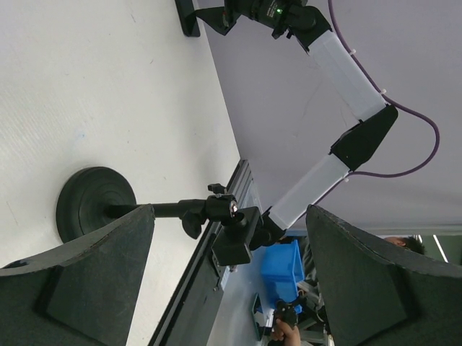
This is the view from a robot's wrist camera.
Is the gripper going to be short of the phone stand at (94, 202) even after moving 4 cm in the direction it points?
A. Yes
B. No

A. Yes

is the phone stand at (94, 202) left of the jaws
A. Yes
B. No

A. Yes

